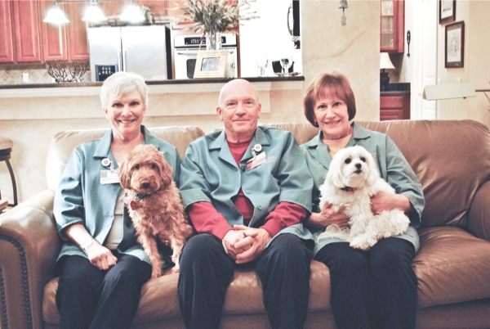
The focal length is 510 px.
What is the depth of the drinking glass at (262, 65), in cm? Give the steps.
Edges: (265, 55), (260, 76)
Physical span ≈ 18.0 cm
Span in pixels = √((265 - 260)² + (76 - 55)²) = 22 px
Distance = focal length · physical span / span in pixels = 510 · 18.0 / 22 = 417.3 cm
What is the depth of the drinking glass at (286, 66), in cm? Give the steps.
Edges: (286, 55), (286, 75)
Physical span ≈ 15.8 cm
Span in pixels = 75 - 55 = 20 px
Distance = focal length · physical span / span in pixels = 510 · 15.8 / 20 = 402.9 cm
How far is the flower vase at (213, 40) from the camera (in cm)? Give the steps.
Edges: (213, 32), (213, 50)
Physical span ≈ 13.3 cm
Span in pixels = 50 - 32 = 18 px
Distance = focal length · physical span / span in pixels = 510 · 13.3 / 18 = 376.8 cm
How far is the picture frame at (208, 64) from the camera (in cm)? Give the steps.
Edges: (195, 64), (226, 64)
Physical span ≈ 22.8 cm
Span in pixels = 226 - 195 = 31 px
Distance = focal length · physical span / span in pixels = 510 · 22.8 / 31 = 375.1 cm
